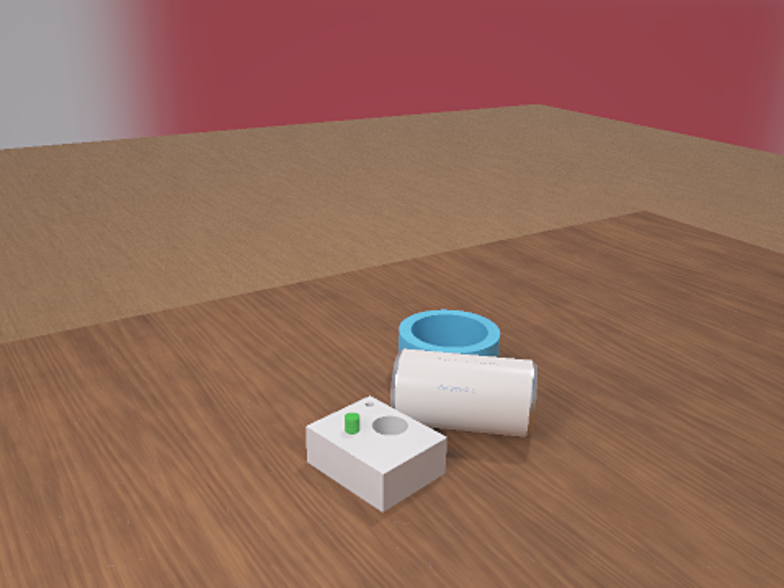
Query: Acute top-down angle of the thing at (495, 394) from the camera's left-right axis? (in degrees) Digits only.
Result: 10
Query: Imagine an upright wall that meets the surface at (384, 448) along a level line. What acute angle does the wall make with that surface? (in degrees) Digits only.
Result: 90
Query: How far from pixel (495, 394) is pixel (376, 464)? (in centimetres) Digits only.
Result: 13
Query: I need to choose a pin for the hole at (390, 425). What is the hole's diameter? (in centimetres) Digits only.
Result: 3
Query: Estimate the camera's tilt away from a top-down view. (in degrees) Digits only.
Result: 68
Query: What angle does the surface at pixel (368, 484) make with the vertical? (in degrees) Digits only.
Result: 0
